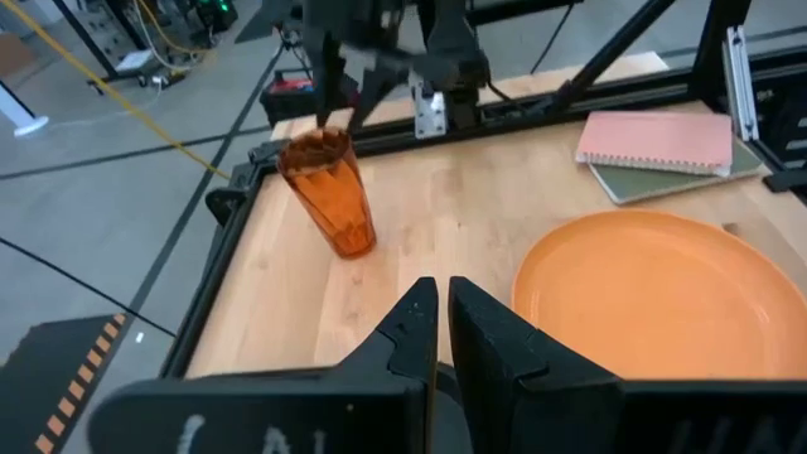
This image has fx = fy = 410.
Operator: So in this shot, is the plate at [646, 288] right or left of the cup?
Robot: Right.
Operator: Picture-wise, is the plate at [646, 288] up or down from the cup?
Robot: Down.
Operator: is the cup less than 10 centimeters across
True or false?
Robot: True.
